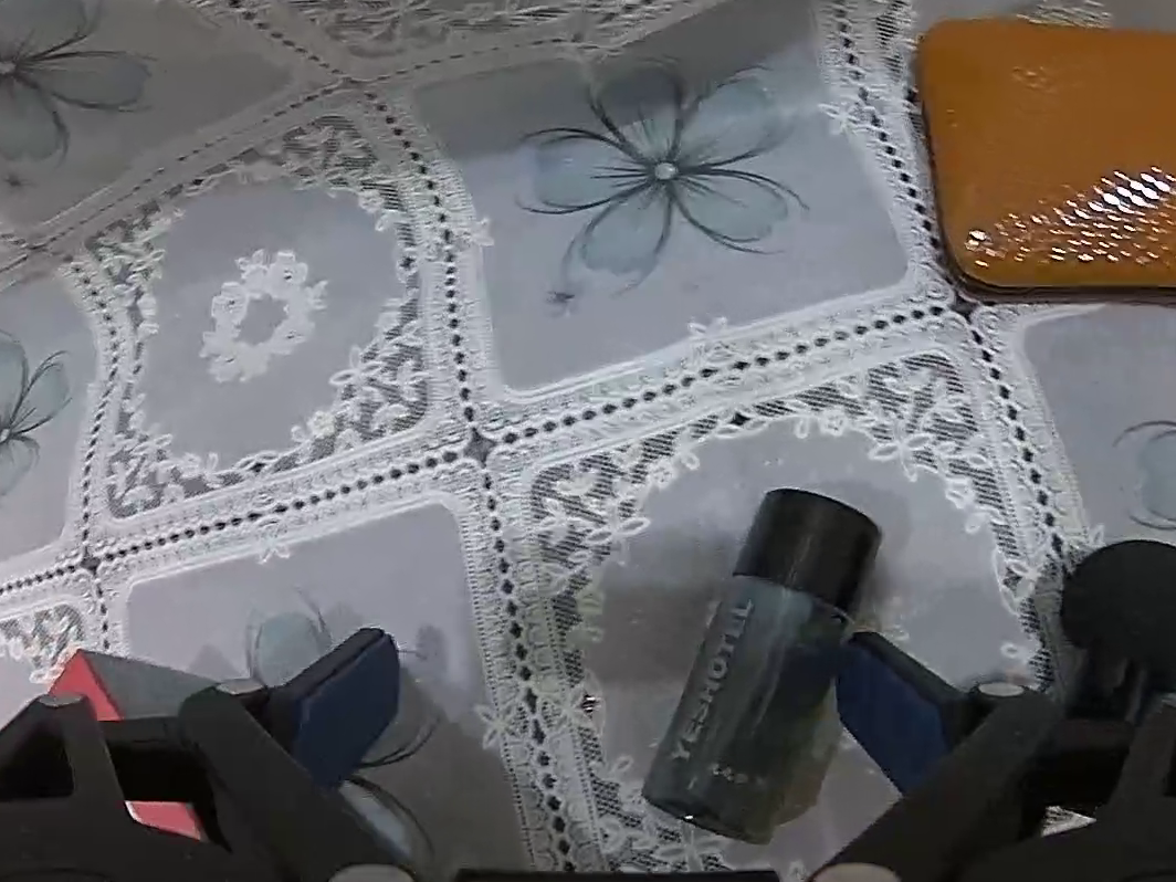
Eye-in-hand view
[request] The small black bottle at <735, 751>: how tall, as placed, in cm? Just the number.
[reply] 3.6
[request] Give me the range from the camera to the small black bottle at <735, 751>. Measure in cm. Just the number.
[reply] 13.1
